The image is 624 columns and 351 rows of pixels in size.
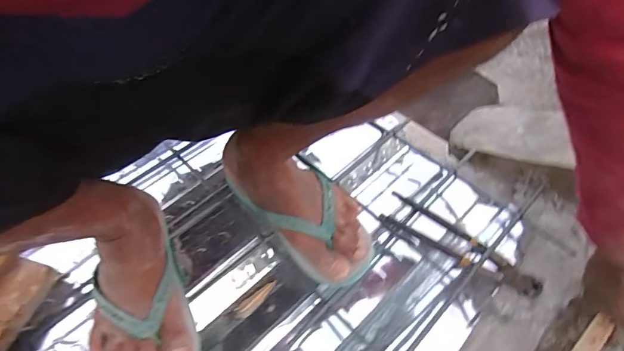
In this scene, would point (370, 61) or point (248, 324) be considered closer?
point (370, 61)

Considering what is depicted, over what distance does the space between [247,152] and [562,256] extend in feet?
1.47

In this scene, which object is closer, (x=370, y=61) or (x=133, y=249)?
(x=370, y=61)

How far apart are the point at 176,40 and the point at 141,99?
0.09m

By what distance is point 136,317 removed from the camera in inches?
17.46

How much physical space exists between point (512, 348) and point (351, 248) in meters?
0.22

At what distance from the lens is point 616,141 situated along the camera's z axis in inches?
11.95

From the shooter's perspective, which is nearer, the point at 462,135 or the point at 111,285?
the point at 111,285

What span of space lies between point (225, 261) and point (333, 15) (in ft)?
1.23

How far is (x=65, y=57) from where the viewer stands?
292mm

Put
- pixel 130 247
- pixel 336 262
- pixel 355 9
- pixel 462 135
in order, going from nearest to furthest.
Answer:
pixel 355 9, pixel 130 247, pixel 336 262, pixel 462 135

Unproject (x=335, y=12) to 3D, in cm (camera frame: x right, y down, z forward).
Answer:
(1.5, -10.2, 25.5)

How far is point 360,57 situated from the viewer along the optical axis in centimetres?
27.2

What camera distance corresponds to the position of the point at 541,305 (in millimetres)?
519

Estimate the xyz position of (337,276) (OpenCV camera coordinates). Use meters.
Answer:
(0.032, 0.125, 0.507)

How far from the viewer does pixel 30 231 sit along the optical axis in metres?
0.32

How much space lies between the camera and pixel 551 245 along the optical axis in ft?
1.79

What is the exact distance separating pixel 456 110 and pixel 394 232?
0.82 metres

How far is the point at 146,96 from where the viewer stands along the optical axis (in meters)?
0.37

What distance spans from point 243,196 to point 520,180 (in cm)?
41.7

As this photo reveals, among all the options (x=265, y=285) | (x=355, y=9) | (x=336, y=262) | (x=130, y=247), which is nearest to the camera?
(x=355, y=9)

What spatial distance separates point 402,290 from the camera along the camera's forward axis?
0.54 meters

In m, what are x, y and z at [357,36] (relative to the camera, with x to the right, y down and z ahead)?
(0.029, -0.089, 0.261)
